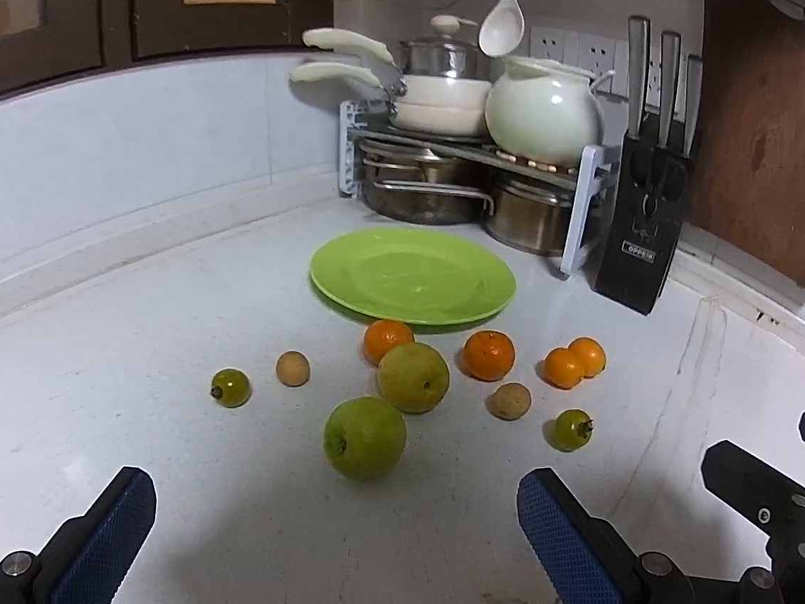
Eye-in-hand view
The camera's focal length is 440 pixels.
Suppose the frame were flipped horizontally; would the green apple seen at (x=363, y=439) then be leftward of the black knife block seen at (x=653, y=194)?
No
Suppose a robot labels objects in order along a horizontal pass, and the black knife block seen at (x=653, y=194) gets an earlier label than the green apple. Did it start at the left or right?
Right
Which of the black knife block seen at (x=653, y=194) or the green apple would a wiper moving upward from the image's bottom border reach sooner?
The green apple
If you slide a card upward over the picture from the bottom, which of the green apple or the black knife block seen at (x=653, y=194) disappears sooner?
The green apple
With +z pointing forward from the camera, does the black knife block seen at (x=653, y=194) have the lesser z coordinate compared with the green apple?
No
